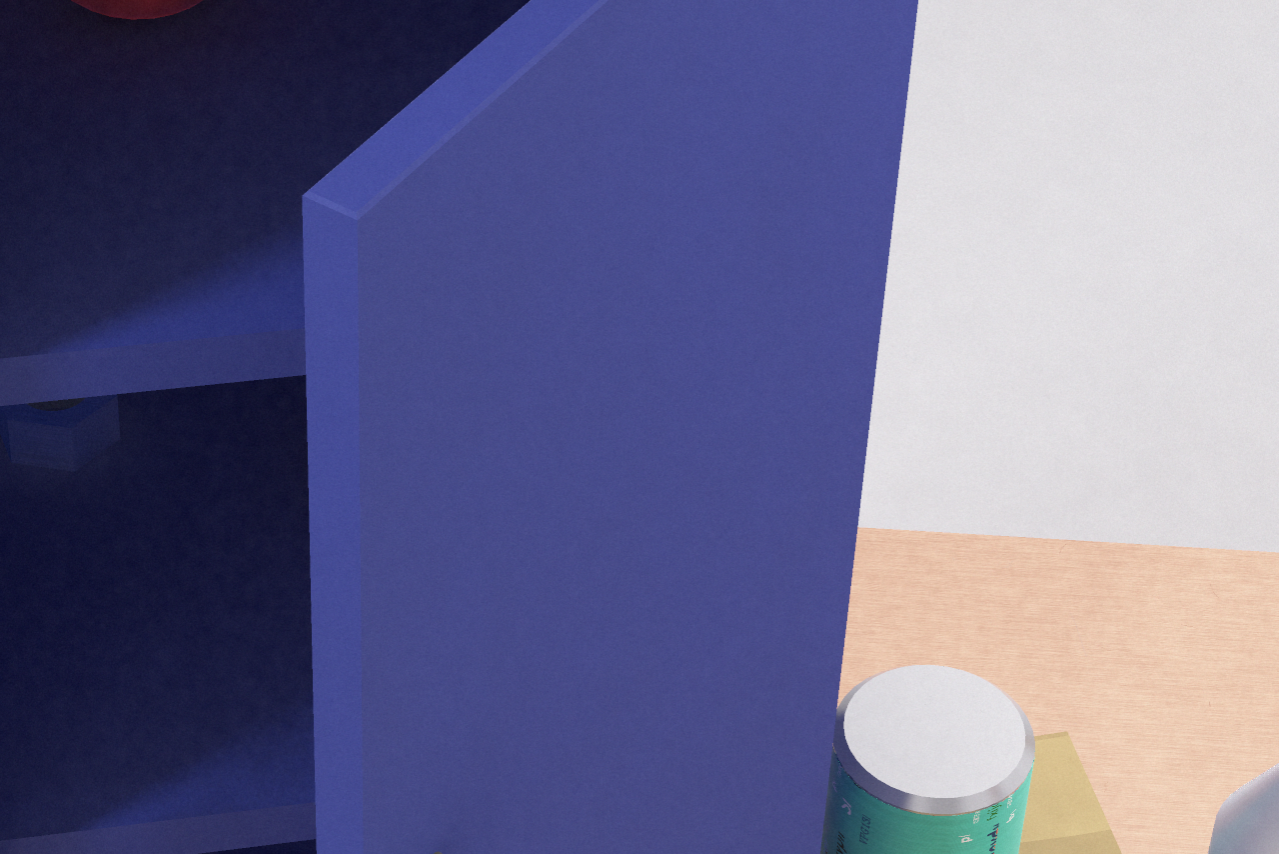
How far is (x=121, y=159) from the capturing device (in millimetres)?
1083

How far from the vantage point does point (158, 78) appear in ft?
3.651

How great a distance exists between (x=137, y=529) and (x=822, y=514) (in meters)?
0.280

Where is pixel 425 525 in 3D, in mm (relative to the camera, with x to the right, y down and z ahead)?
(-49, 23, 845)

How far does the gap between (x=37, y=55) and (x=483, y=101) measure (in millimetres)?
365

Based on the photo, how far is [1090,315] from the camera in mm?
2775

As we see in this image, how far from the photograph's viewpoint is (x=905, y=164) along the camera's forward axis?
2.901 meters

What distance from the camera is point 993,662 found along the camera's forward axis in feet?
4.990

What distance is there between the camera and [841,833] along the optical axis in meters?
1.347

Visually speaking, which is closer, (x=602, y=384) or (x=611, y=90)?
(x=611, y=90)

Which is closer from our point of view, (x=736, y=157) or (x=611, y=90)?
(x=611, y=90)

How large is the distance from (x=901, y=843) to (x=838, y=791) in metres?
0.030

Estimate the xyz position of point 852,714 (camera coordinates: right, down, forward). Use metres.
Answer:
(0.077, 0.104, 1.343)

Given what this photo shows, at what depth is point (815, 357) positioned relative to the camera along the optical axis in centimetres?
102.3

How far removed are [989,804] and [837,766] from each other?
57mm

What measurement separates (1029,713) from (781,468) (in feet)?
1.613

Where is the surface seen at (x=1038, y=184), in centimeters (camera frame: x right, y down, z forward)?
(31.2, -18.9, 289.0)

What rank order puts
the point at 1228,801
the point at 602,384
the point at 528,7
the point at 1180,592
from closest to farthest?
the point at 528,7 < the point at 602,384 < the point at 1228,801 < the point at 1180,592

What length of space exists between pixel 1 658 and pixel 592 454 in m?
0.355

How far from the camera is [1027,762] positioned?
4.370 ft

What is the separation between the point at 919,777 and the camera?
132.1 cm

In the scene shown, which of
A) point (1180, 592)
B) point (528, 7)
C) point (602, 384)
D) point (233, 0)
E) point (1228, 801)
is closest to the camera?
point (528, 7)
